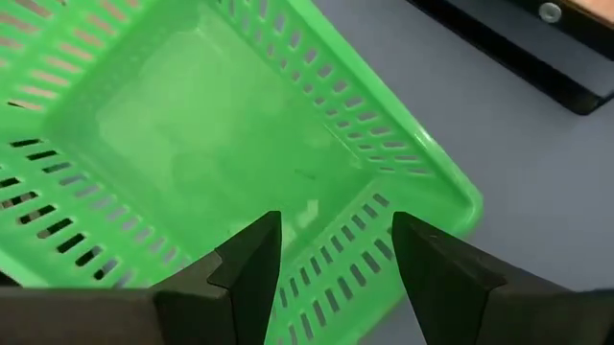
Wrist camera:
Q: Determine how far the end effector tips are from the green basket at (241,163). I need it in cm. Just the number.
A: 8
